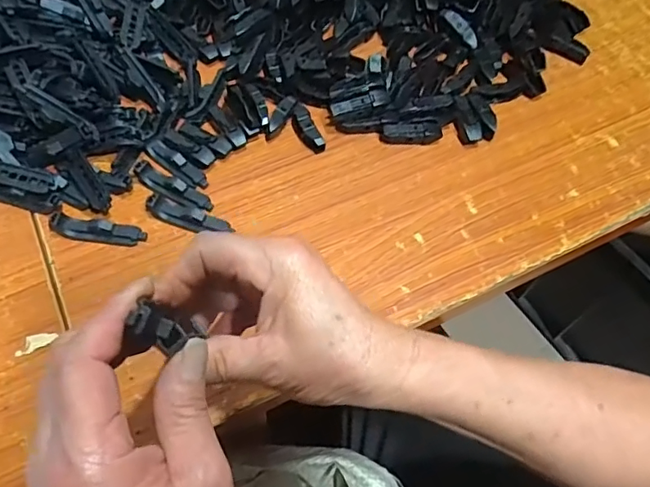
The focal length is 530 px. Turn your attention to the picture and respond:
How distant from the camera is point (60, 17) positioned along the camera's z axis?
1.620 feet

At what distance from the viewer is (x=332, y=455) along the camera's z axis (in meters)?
0.404

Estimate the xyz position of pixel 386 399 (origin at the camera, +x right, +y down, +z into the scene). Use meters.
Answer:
(0.029, 0.075, 0.261)

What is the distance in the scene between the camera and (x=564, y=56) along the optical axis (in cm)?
56.2

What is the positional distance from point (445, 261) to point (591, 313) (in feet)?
1.946

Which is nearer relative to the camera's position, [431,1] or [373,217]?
[373,217]

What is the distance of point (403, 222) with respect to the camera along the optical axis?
452 mm

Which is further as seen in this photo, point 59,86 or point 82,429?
point 59,86

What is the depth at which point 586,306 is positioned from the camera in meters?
0.916

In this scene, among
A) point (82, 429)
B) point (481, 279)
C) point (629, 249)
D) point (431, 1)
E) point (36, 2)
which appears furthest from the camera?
point (629, 249)

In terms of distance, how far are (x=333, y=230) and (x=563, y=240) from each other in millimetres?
187

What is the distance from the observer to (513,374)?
276 mm

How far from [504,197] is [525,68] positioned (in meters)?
0.154

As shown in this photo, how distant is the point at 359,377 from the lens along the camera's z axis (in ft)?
0.826

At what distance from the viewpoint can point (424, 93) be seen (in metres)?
0.513

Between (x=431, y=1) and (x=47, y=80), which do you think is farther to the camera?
(x=431, y=1)

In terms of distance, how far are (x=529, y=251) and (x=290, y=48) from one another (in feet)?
0.957

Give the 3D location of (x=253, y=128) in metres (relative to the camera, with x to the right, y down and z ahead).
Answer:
(-0.065, -0.103, 0.477)

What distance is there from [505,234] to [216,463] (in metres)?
0.318

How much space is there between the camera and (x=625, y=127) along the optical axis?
1.695 ft

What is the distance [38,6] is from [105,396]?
1.433 feet

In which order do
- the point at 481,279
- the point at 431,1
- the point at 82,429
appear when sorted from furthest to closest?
the point at 431,1
the point at 481,279
the point at 82,429

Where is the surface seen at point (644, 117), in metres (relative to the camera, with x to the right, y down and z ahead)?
(0.299, -0.118, 0.522)
